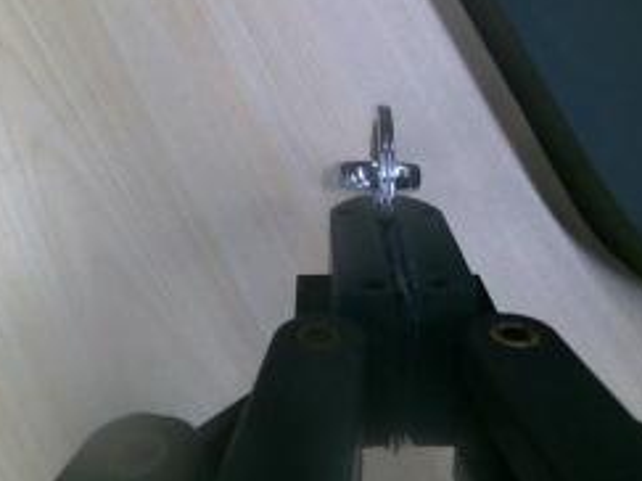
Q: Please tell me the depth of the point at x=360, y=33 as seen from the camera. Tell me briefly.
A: Close to 0.18 m.
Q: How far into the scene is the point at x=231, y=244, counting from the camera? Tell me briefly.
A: 0.18 m from the camera.
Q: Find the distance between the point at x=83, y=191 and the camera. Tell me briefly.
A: Looks like 0.19 m.
